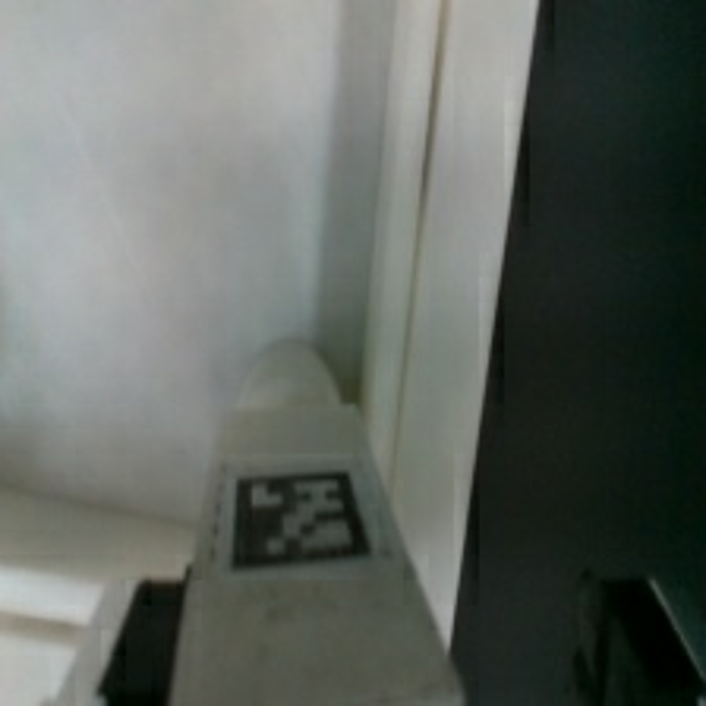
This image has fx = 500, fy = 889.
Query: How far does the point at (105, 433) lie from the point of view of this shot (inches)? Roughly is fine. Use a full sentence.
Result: The distance from the camera to the point at (105, 433) is 5 inches.
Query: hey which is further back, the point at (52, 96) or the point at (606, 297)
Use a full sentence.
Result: Of the point at (52, 96) and the point at (606, 297), the one with the larger depth is the point at (606, 297).
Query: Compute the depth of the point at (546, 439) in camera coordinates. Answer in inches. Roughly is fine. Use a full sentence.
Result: The distance between the camera and the point at (546, 439) comes out to 6 inches.
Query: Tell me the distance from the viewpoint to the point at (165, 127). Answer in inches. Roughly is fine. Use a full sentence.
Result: Looking through the camera, the point at (165, 127) is about 5 inches away.
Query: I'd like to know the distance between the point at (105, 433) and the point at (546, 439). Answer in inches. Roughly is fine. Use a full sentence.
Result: Between the point at (105, 433) and the point at (546, 439), the distance is 5 inches.
